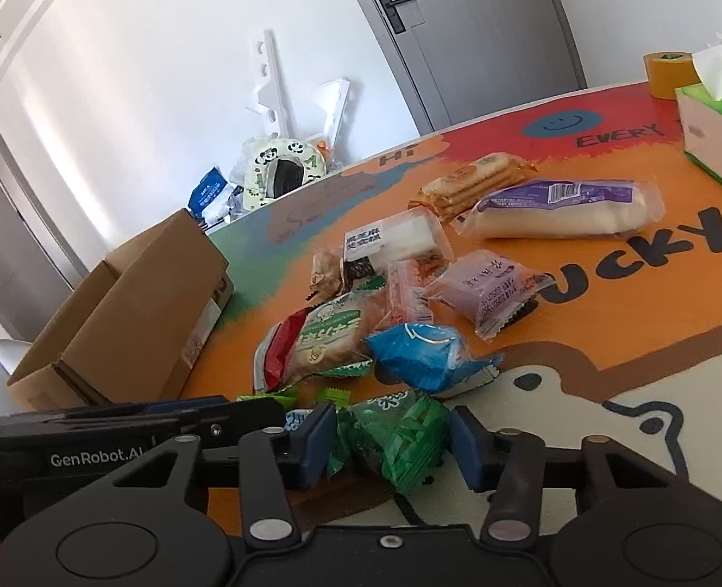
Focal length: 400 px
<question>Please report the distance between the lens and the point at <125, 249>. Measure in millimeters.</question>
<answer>393 mm or so.</answer>
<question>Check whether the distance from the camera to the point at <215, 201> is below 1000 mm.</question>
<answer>no</answer>
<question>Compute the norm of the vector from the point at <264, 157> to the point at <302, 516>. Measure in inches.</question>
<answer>Around 66.0 in, point to point.</answer>
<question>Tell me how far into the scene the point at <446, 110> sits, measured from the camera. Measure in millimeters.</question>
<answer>1754 mm or so.</answer>
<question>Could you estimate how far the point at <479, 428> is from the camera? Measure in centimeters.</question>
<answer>Close to 10.3 cm.</answer>
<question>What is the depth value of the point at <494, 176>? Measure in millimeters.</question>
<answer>That's 303 mm.</answer>
